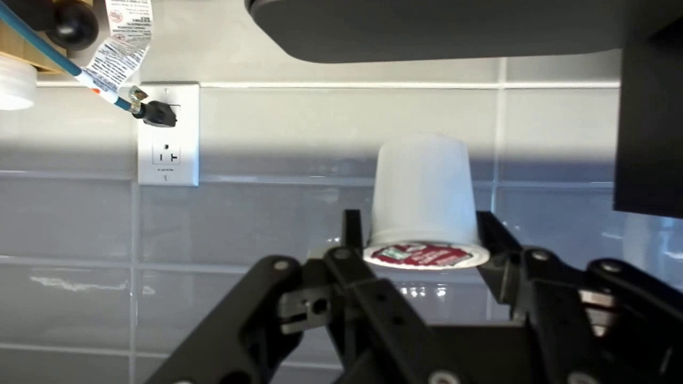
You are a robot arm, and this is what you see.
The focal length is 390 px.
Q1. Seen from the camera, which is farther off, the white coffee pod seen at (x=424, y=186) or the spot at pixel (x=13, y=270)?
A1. The spot at pixel (x=13, y=270)

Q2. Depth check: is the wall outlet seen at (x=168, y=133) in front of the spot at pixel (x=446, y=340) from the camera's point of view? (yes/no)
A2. No

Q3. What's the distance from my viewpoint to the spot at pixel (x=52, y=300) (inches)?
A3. 18.3 in

